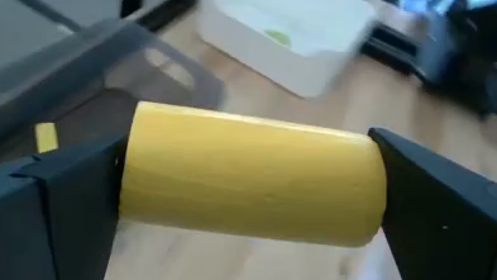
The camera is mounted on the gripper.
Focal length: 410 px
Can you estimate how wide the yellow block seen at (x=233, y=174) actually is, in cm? 2.7 centimeters
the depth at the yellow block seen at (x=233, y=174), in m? 0.092 meters
